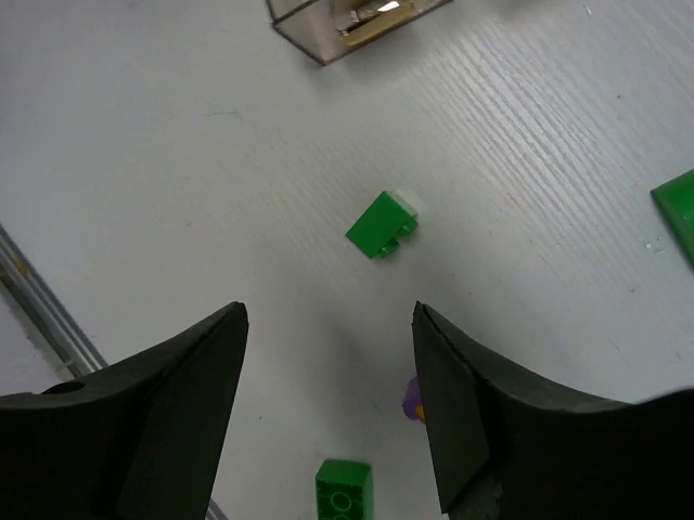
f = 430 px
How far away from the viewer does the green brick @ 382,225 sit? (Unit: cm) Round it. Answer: 22cm
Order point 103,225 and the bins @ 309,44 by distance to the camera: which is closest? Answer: the bins @ 309,44
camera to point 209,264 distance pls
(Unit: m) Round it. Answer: 0.29m
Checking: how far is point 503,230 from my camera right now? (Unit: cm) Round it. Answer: 23cm
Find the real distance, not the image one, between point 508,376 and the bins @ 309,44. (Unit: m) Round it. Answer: 0.19m
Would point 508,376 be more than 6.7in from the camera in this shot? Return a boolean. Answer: false
